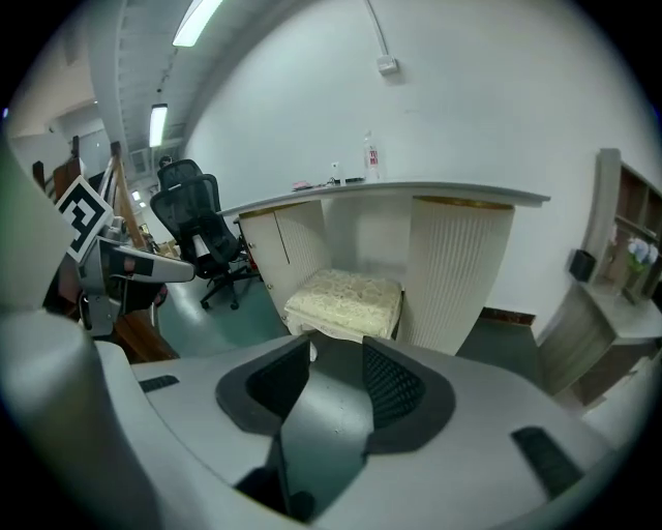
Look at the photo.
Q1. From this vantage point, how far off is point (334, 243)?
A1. 102.8 centimetres, roughly.

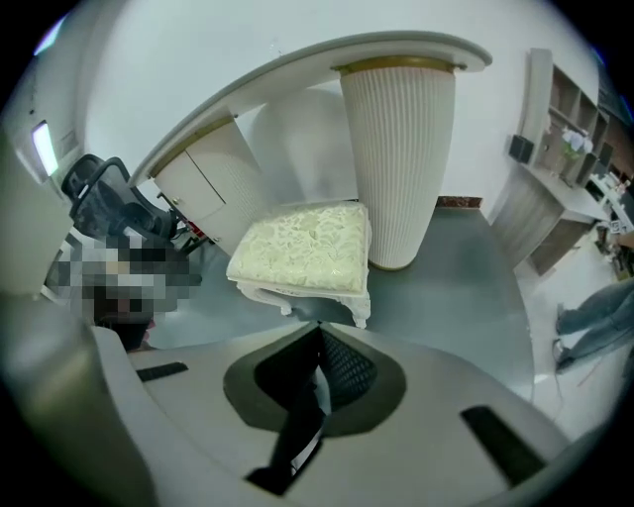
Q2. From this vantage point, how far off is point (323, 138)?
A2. 54.0 centimetres, roughly.

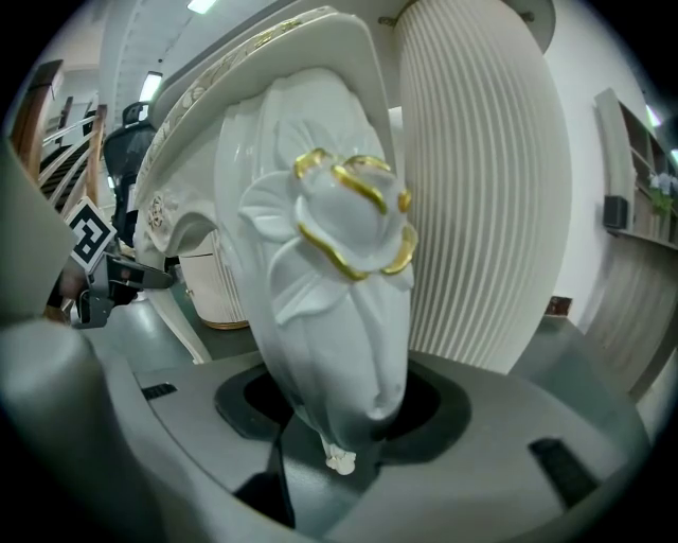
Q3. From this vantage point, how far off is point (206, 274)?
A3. 36.3 centimetres, roughly.

